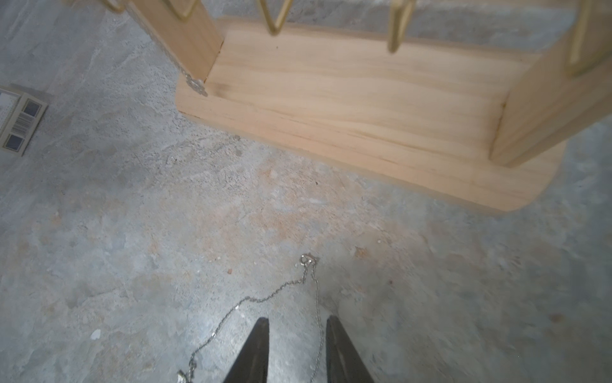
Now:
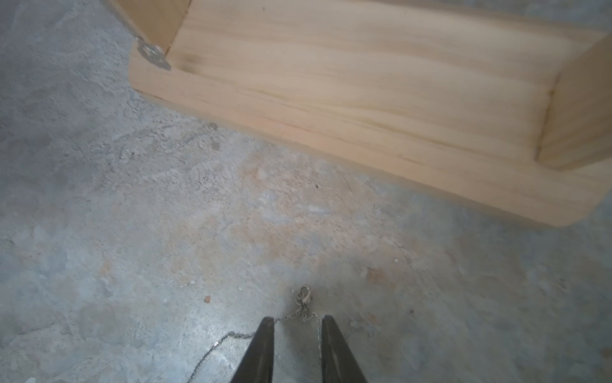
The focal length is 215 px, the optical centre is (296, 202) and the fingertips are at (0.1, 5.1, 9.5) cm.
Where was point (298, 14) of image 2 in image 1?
[303, 50]
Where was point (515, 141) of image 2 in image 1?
[472, 144]
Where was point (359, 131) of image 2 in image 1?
[349, 139]
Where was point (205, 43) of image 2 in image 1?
[232, 75]
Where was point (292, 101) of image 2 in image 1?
[297, 117]
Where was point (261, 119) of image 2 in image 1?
[273, 131]
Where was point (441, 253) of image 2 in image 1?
[416, 235]
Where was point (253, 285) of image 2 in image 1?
[265, 260]
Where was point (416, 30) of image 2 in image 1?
[395, 59]
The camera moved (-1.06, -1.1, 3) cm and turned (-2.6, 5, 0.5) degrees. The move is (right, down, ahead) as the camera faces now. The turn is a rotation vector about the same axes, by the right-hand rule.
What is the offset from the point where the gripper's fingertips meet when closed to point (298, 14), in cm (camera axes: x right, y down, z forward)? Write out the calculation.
Match in image 1: (303, 50)
Lens distortion: small
Corrected for the turn = (303, 50) rotated by (2.6, -5, -0.5) degrees = (283, 35)
Shift in y = 35 − 14 = 21 px
Pixels from centre = 35 − 202 = -167 px
Depth = (focal length × move down − pixels from centre × move ahead) / shift = (215 × (-1.1) − (-167) × 3) / 21 = (-236.5 − (-501)) / 21 = 264.5 / 21 = 12.6 cm
Right of the camera ≈ 0.1 cm
Down from the camera ≈ -10.3 cm
Offset = (right, down, depth) − fingertips = (0.1, -10.3, 12.6) − (0.1, 5.1, 9.5) = (0.0, -15.4, 3.1) cm
Would closing now pinch that exact spot? no
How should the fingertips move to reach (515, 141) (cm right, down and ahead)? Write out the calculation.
Match in image 1: (472, 144)
Lens distortion: small
Corrected for the turn = (472, 144) rotated by (2.6, -5, -0.5) degrees = (444, 136)
Shift in x = 444 − 515 = -71 px
Pixels from centre = 444 − 296 = 148 px
Depth = (focal length × move right − pixels from centre × move ahead) / shift = (215 × (-1.06) − 148 × 3) / (-71) = (-227.9 − 444) / (-71) = -671.9 / (-71) = 9.5 cm
Right of the camera ≈ 9.7 cm
Down from the camera ≈ -2.5 cm
Offset = (right, down, depth) − fingertips = (9.7, -2.5, 9.5) − (0.1, 5.1, 9.5) = (9.6, -7.6, 0.0) cm
Would closing now pinch that exact spot? no
